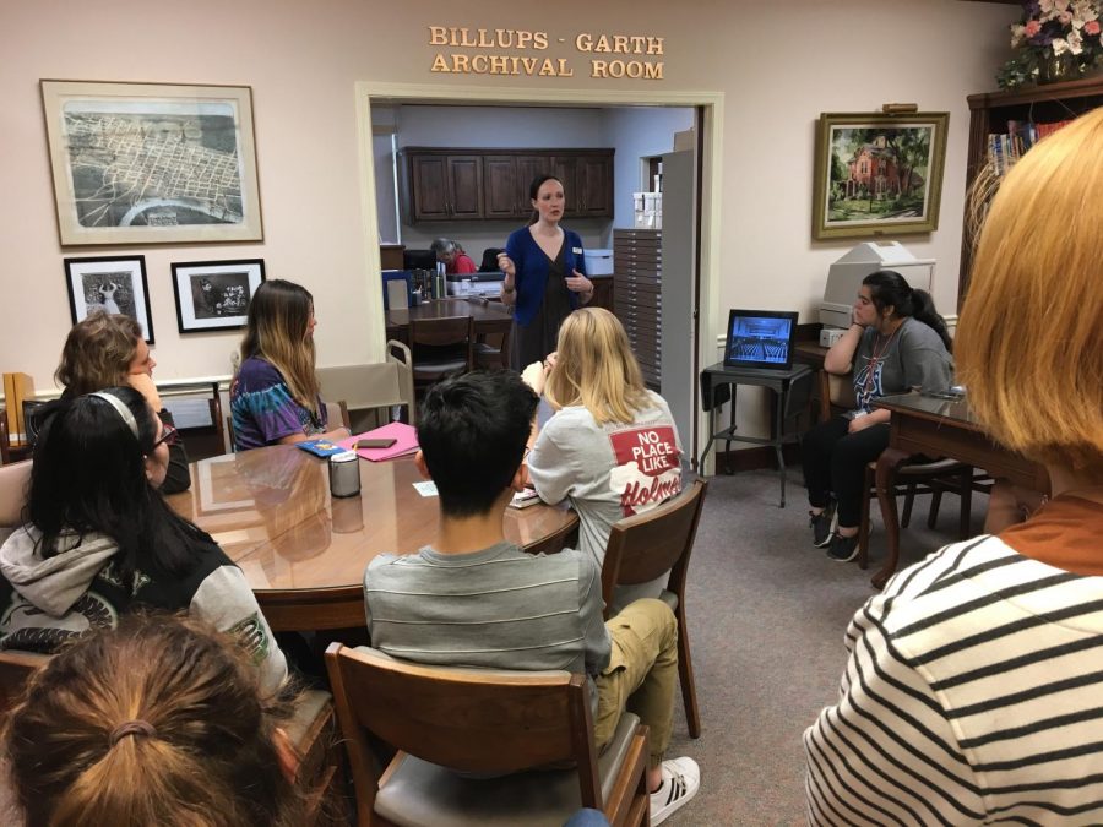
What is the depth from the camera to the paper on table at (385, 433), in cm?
284.0
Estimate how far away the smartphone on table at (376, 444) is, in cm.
278.1
